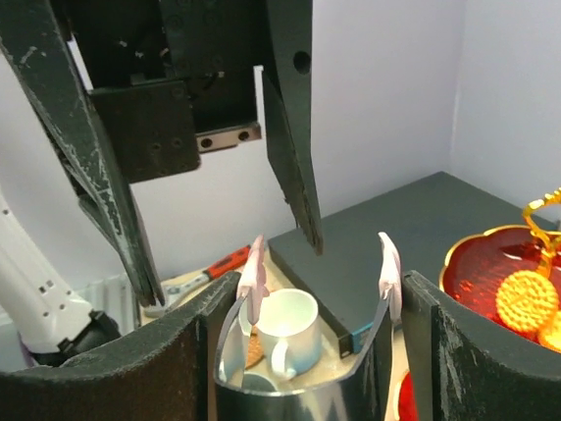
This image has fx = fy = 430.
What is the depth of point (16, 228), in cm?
43.4
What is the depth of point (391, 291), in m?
0.14
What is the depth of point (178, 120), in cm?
19.5
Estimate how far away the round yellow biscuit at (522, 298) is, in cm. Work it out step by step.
Real size ≈ 4.5 cm
Edges: (504, 280), (546, 322)
Size in the image = √((546 - 504)² + (322 - 280)²) = 59 px
Depth = focal length · real size / size in the image = 430 · 4.5 / 59 = 32.8 cm
